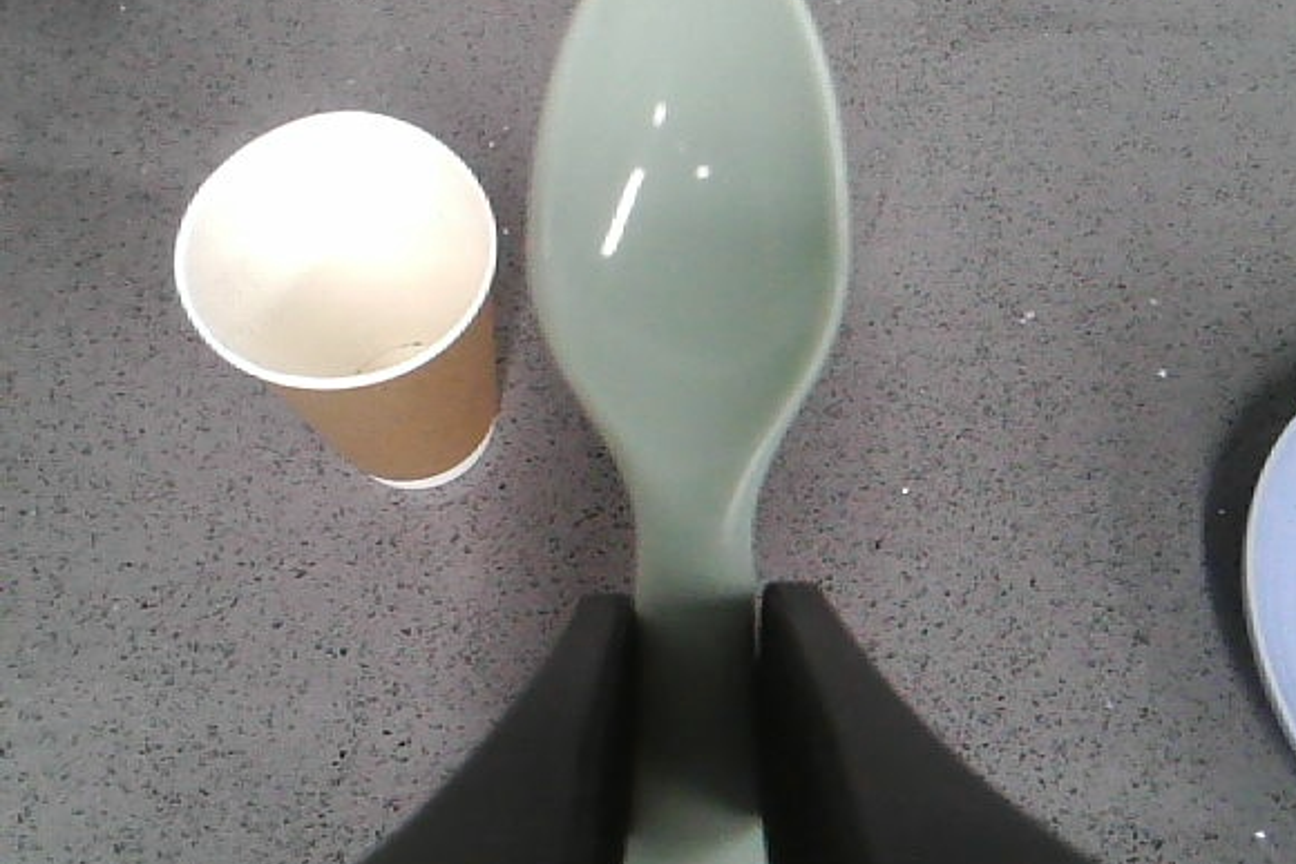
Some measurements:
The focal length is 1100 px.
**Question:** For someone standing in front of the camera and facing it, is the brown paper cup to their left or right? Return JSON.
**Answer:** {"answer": "right"}

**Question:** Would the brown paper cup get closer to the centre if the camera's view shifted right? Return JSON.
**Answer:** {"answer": "no"}

